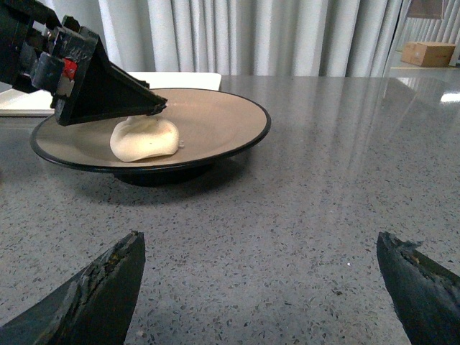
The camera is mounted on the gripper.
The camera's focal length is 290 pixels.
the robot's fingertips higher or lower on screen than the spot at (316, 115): Lower.
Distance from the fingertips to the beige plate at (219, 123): 23.9 centimeters.
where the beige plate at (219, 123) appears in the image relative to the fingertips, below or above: Above.
